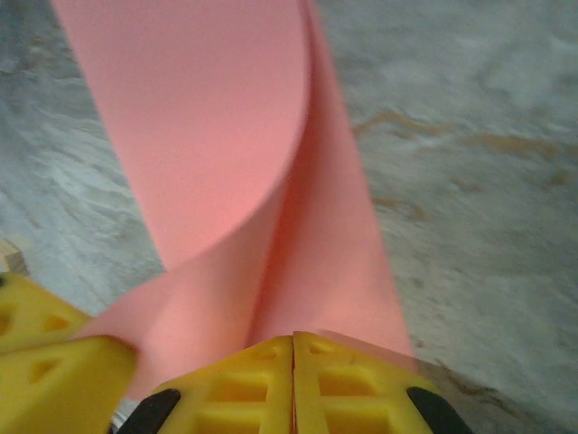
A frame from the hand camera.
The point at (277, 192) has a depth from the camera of 3 in.
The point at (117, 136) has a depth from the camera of 5 in.
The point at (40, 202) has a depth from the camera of 9 in.
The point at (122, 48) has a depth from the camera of 4 in.
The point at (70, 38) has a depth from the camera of 5 in.
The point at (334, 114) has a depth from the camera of 3 in.
